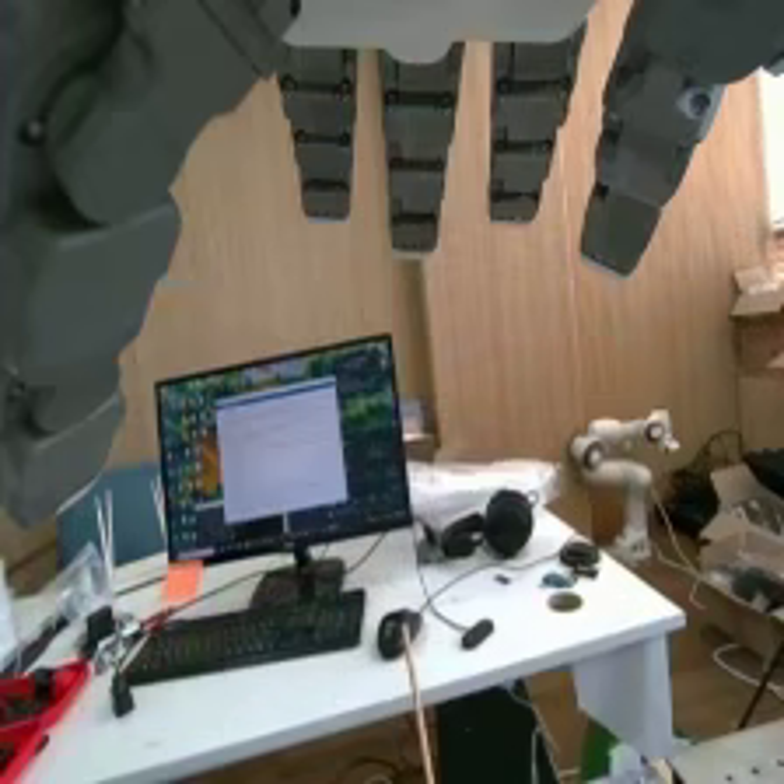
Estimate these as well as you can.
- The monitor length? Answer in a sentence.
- My estimate is 53.7 cm.
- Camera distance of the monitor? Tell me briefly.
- Close to 106.0 cm.
